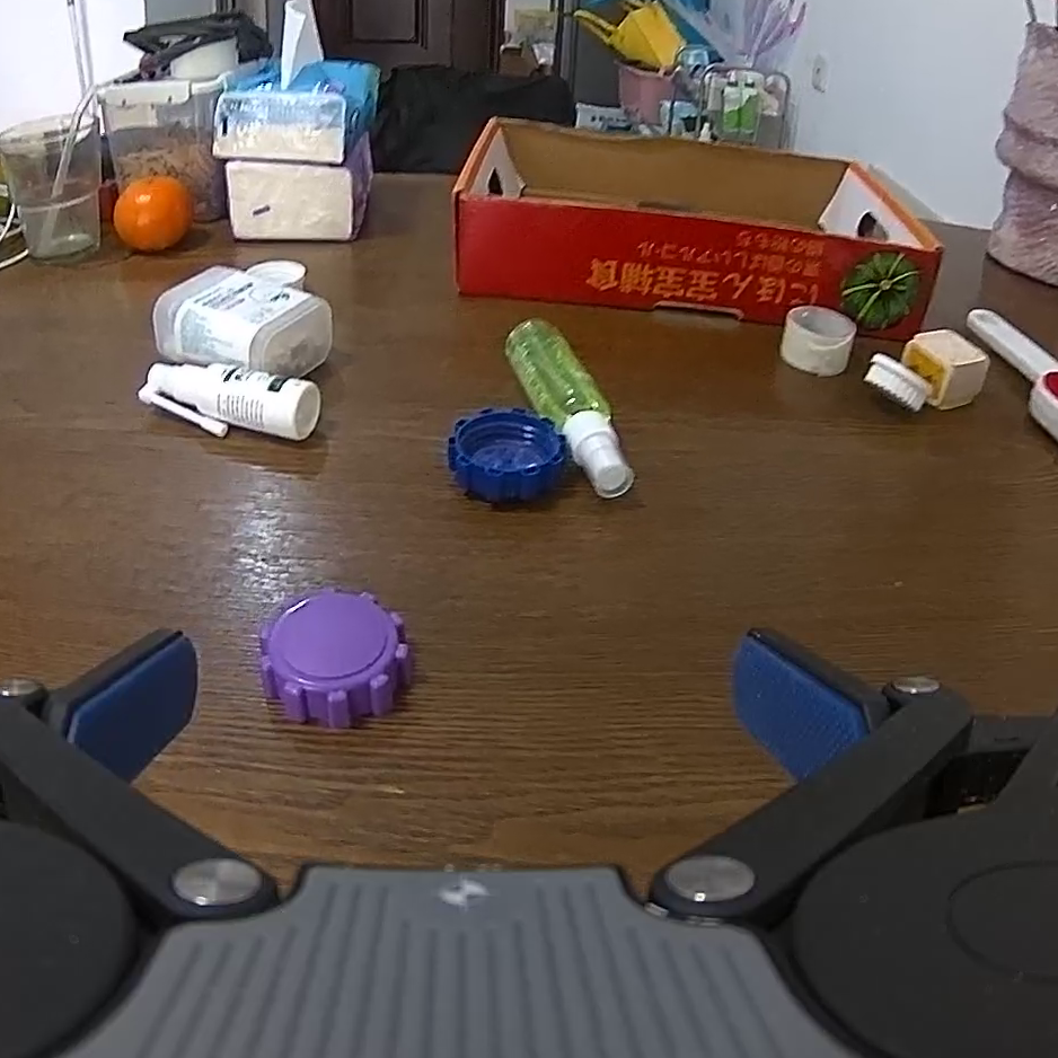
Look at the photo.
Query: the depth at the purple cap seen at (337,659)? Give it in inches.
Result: The purple cap seen at (337,659) is at a depth of 10.8 inches.
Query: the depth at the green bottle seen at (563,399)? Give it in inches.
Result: The green bottle seen at (563,399) is at a depth of 15.8 inches.
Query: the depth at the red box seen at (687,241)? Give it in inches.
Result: The red box seen at (687,241) is at a depth of 20.0 inches.
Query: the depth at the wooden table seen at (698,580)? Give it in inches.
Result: The wooden table seen at (698,580) is at a depth of 13.2 inches.
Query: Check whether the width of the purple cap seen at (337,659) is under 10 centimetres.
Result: Yes.
